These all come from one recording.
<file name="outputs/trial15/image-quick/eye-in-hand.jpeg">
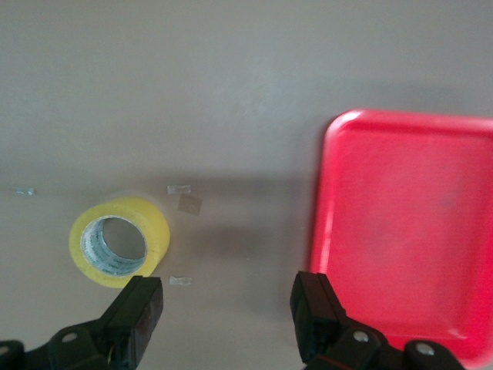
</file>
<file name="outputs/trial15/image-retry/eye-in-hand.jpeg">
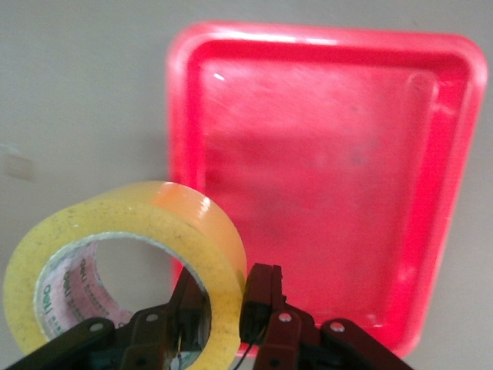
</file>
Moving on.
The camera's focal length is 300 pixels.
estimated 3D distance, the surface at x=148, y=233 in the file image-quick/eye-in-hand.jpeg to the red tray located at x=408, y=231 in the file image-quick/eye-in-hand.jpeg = 34 centimeters.
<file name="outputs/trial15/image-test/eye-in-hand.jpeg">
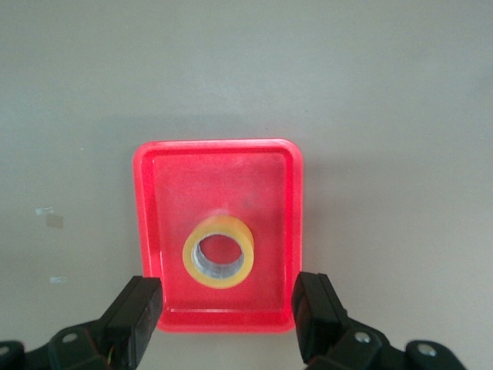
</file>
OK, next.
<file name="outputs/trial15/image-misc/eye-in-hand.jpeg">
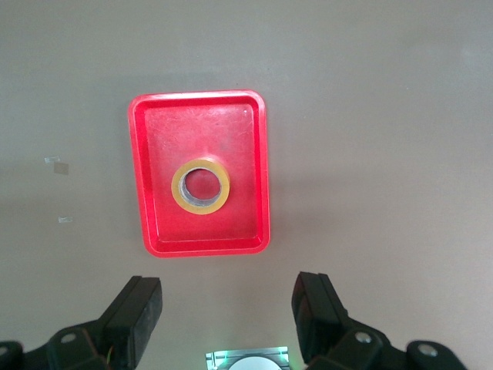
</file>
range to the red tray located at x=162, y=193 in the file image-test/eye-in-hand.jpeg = 50 centimeters.
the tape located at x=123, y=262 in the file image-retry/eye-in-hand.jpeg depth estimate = 33 centimeters.
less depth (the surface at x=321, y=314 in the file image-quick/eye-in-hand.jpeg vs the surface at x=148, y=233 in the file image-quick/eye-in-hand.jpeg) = The surface at x=321, y=314 in the file image-quick/eye-in-hand.jpeg.
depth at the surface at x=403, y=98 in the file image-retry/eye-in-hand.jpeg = 27 centimeters.
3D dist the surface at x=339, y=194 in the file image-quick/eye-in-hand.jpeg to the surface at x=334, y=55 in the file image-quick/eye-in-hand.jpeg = 17 centimeters.
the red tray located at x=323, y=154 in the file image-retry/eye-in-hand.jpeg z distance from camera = 29 centimeters.
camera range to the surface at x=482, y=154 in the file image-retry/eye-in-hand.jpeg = 29 centimeters.
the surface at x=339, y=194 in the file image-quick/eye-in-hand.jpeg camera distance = 39 centimeters.
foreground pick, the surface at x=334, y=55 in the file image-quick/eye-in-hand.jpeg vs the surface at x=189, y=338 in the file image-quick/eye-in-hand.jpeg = The surface at x=334, y=55 in the file image-quick/eye-in-hand.jpeg.
